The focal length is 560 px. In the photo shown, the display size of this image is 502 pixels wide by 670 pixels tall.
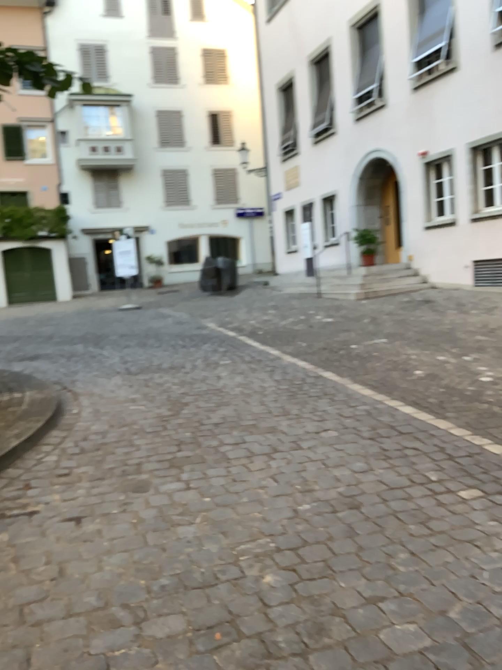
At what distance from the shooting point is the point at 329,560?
2.42 meters

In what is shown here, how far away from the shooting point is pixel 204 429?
4250 mm

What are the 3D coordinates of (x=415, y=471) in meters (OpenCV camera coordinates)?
(1.00, 0.87, 3.41)

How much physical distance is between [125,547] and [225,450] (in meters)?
1.33

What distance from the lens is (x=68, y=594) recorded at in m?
2.20

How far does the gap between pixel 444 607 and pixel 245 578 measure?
77 cm

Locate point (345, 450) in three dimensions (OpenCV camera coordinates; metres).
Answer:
(0.64, 0.82, 3.77)

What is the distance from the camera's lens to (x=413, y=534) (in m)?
2.65

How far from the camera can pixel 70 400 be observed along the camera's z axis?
4953 mm

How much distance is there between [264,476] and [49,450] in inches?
59.0

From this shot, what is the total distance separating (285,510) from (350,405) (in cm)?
210

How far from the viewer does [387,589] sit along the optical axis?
221 centimetres

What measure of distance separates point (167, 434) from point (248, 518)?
1462 mm

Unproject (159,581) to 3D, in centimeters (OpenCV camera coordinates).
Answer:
(-37, 103, 228)

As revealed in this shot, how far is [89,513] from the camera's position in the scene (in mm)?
2877

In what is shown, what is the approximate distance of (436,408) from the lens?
472 cm

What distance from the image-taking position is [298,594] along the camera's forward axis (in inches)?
86.2
